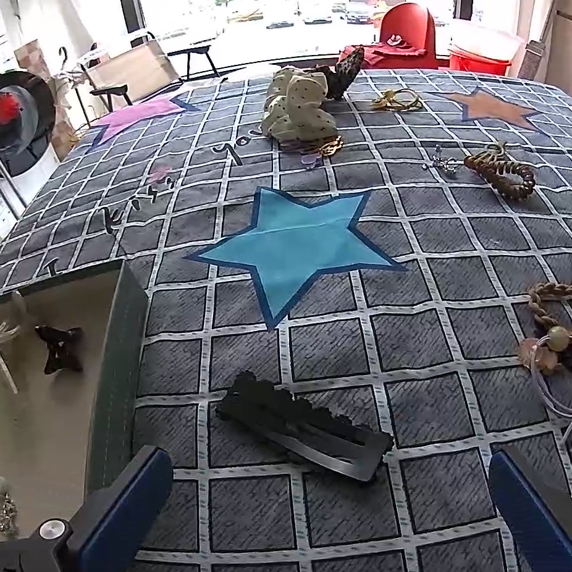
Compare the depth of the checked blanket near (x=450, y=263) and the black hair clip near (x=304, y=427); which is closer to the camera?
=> The black hair clip.
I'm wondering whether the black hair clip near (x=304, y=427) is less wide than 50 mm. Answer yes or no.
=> Yes.
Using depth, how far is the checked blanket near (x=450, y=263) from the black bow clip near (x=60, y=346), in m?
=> 0.237 m.
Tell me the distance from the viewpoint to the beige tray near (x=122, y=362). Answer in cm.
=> 17.4 cm.
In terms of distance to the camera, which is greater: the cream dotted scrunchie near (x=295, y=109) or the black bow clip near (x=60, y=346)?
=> The cream dotted scrunchie.
